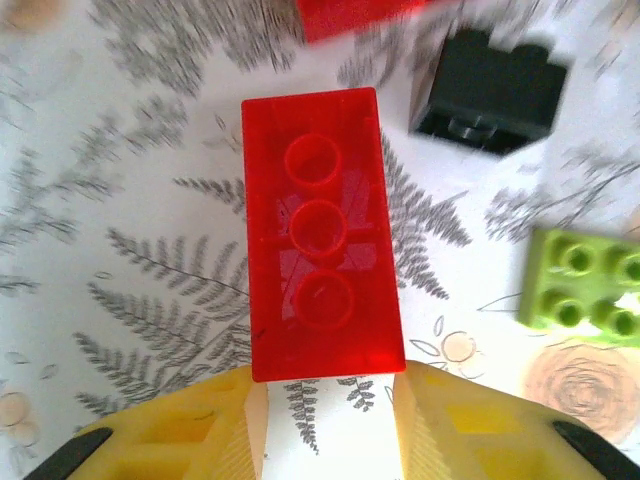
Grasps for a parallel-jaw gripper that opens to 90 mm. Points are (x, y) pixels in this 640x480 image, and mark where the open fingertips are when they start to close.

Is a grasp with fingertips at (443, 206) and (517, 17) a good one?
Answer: Yes

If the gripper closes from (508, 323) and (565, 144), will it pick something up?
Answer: No

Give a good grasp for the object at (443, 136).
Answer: [[437, 196], [498, 18]]

